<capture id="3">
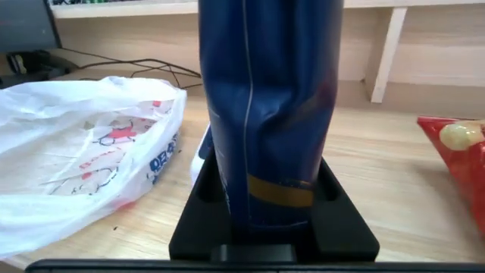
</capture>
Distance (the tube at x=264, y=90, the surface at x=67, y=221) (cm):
25.7
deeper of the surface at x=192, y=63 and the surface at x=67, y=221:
surface at x=192, y=63
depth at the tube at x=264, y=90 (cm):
5.3
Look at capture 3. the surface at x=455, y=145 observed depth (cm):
26.1
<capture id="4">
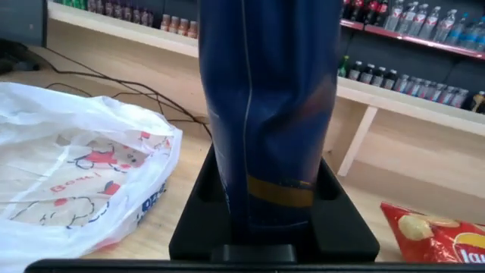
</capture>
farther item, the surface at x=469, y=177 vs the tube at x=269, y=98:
surface at x=469, y=177
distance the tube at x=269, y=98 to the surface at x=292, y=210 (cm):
3.3
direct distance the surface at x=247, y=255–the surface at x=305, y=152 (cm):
2.9
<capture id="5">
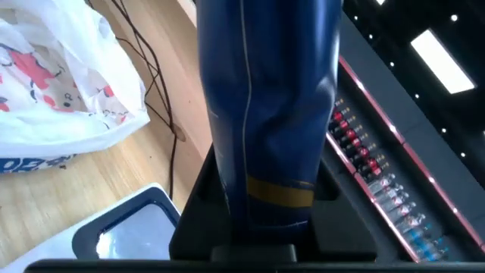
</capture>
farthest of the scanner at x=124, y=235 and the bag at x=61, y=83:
bag
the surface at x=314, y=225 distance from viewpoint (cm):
7.1
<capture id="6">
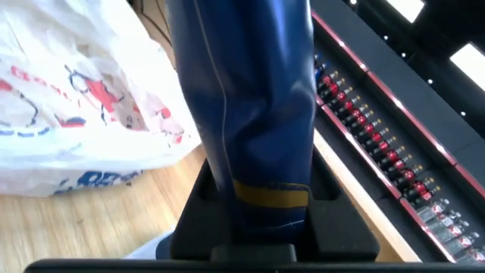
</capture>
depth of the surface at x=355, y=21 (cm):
217.8
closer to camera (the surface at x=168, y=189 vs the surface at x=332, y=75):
surface at x=168, y=189
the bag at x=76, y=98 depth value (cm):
26.7
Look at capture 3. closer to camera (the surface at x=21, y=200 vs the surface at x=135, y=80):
surface at x=21, y=200
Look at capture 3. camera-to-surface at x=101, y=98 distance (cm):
44.6
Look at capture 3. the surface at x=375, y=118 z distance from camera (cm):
41.7
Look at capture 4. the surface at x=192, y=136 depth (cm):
55.1
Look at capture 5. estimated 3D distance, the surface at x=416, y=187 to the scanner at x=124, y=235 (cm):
223.0
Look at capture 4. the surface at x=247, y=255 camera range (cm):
6.1
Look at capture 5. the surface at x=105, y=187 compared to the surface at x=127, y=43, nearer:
surface at x=105, y=187
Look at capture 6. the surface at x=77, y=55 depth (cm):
30.7
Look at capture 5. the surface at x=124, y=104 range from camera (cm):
31.3
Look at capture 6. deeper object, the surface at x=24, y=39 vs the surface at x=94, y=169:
surface at x=24, y=39
